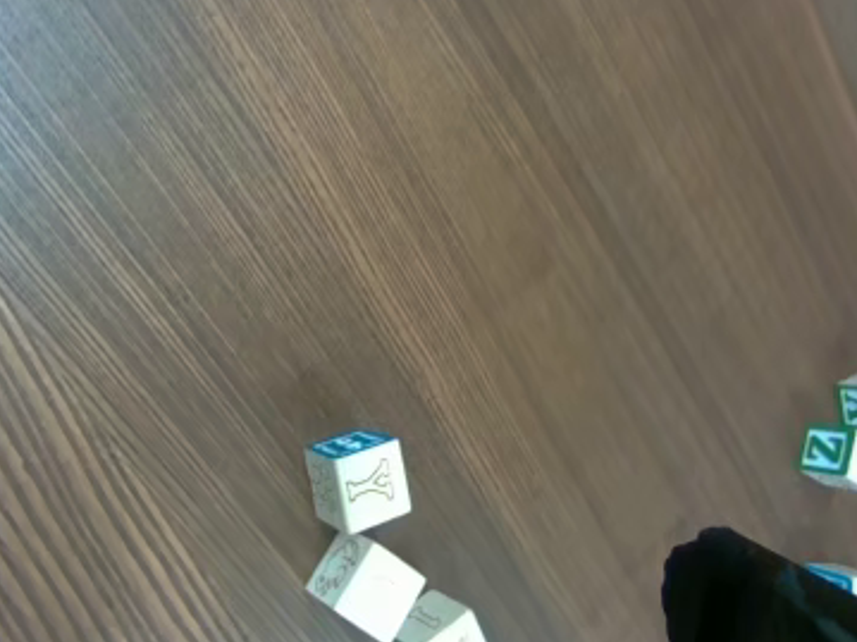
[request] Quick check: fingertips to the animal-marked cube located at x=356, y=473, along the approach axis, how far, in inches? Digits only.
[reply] 6.6
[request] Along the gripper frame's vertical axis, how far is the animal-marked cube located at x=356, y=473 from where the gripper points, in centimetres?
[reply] 12.0 down
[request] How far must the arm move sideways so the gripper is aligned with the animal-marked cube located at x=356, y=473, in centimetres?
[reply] 1.7 right
